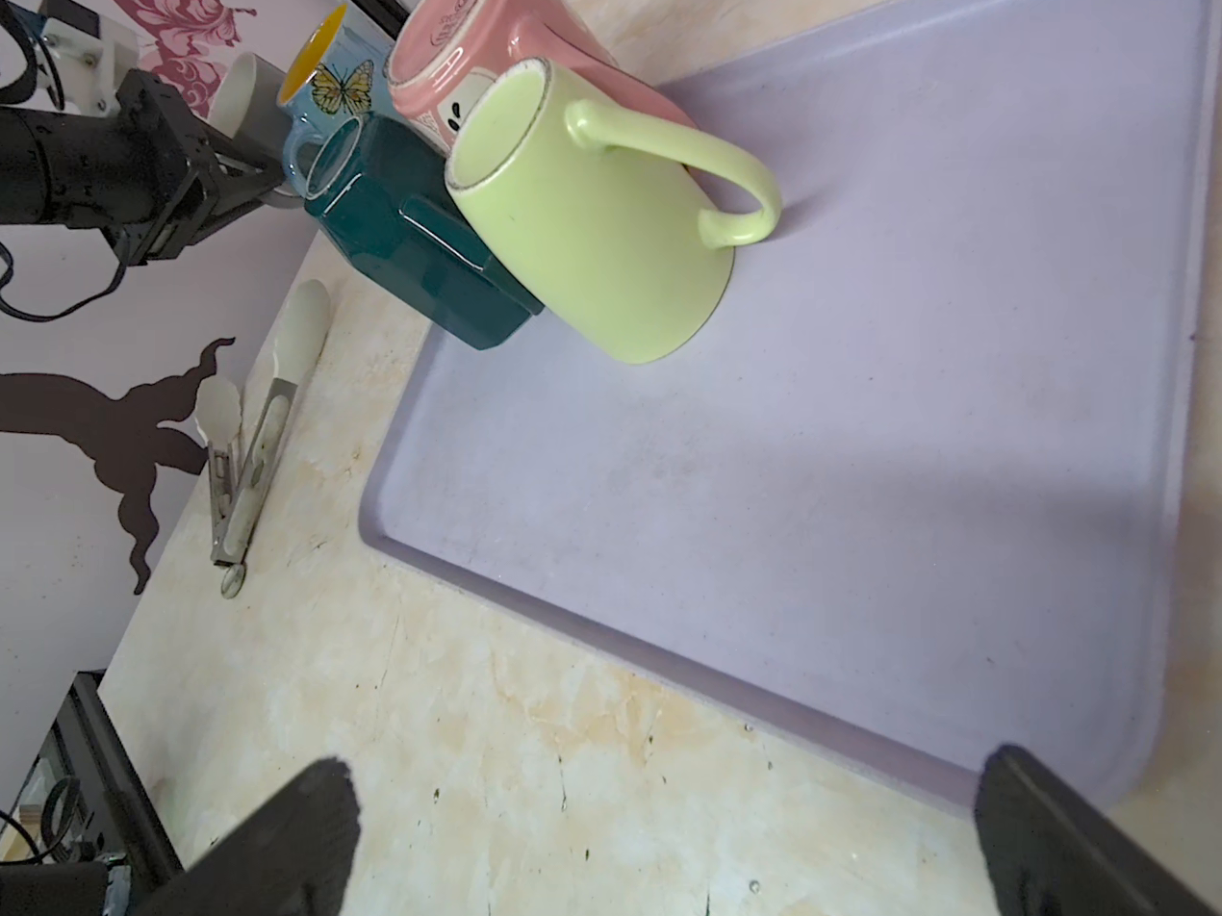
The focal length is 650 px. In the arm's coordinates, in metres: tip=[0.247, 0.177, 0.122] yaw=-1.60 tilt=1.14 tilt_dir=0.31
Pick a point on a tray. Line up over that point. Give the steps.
Tray: at (848, 515)
Going straight down, the gripper lands at: (921, 826)
Error right in the picture ≈ -0.005 m
Error up in the picture ≈ 0.083 m
Picture right, in the arm's axes = (cos(yaw), sin(yaw)) = (cos(-1.60), sin(-1.60)) = (-0.029, -1.000)
Picture up, in the arm's axes = (-sin(yaw), cos(yaw)) = (1.000, -0.029)
Move = error right · picture right + error up · picture up = -0.005 · (-0.029, -1.000) + 0.083 · (1.000, -0.029) = (0.083, 0.003) m
Target = tip + move = (0.247, 0.177) + (0.083, 0.003) = (0.330, 0.180) m
Distance to move = √(0.083² + 0.003²) = 0.083 m
Lined up before moving (within 0.02 m)? 0.083 ≥ 0.02, so no
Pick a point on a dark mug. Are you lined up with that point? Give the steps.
Dark mug: at (379, 202)
Going straight down, the gripper lands at: (921, 826)
Error right in the picture ≈ -0.171 m
Error up in the picture ≈ 0.237 m
Picture right, in the arm's axes = (cos(yaw), sin(yaw)) = (cos(-1.60), sin(-1.60)) = (-0.029, -1.000)
Picture up, in the arm's axes = (-sin(yaw), cos(yaw)) = (1.000, -0.029)
Move = error right · picture right + error up · picture up = -0.171 · (-0.029, -1.000) + 0.237 · (1.000, -0.029) = (0.242, 0.164) m
Target = tip + move = (0.247, 0.177) + (0.242, 0.164) = (0.489, 0.341) m
Distance to move = √(0.242² + 0.164²) = 0.292 m
Lined up (within 0.02 m)? 0.292 ≥ 0.02, so no
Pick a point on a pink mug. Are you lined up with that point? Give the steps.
Pink mug: at (489, 18)
Going straight down, the gripper lands at: (921, 826)
Error right in the picture ≈ -0.079 m
Error up in the picture ≈ 0.260 m
Picture right, in the arm's axes = (cos(yaw), sin(yaw)) = (cos(-1.60), sin(-1.60)) = (-0.029, -1.000)
Picture up, in the arm's axes = (-sin(yaw), cos(yaw)) = (1.000, -0.029)
Move = error right · picture right + error up · picture up = -0.079 · (-0.029, -1.000) + 0.260 · (1.000, -0.029) = (0.262, 0.071) m
Target = tip + move = (0.247, 0.177) + (0.262, 0.071) = (0.509, 0.248) m
Distance to move = √(0.262² + 0.071²) = 0.271 m
Lined up (within 0.02 m)? 0.271 ≥ 0.02, so no
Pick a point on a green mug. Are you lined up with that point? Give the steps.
Green mug: at (572, 187)
Going straight down, the gripper lands at: (921, 826)
Error right in the picture ≈ -0.056 m
Error up in the picture ≈ 0.181 m
Picture right, in the arm's axes = (cos(yaw), sin(yaw)) = (cos(-1.60), sin(-1.60)) = (-0.029, -1.000)
Picture up, in the arm's axes = (-sin(yaw), cos(yaw)) = (1.000, -0.029)
Move = error right · picture right + error up · picture up = -0.056 · (-0.029, -1.000) + 0.181 · (1.000, -0.029) = (0.183, 0.051) m
Target = tip + move = (0.247, 0.177) + (0.183, 0.051) = (0.430, 0.228) m
Distance to move = √(0.183² + 0.051²) = 0.190 m
Lined up (within 0.02 m)? 0.190 ≥ 0.02, so no
